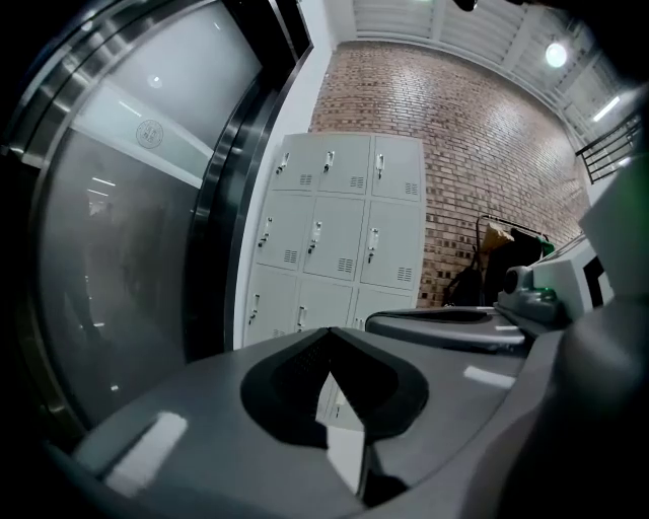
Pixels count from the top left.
Question: Point column 466, row 243: less than 50 centimetres from camera? Answer yes or no.
Answer: no

Question: Point column 368, row 212: less than 130 centimetres from camera? Answer yes or no.
Answer: yes

Question: Point column 443, row 250: less than 50 centimetres from camera? Answer yes or no.
Answer: no

Question: Point column 280, row 304: less than 200 centimetres from camera? Answer yes or no.
Answer: yes

Question: Point column 418, row 150: less than 56 centimetres from camera? Answer yes or no.
Answer: no

Question: Point column 433, row 134: less than 200 centimetres from camera? Answer yes or no.
Answer: yes

Question: Depth to point column 284, row 244, please. Give it in cm.
Answer: about 81.1 centimetres

Question: Could you tell me how far apart point column 443, row 250 and point column 418, row 150 really are? Give it in cm.
Answer: about 75.4 centimetres

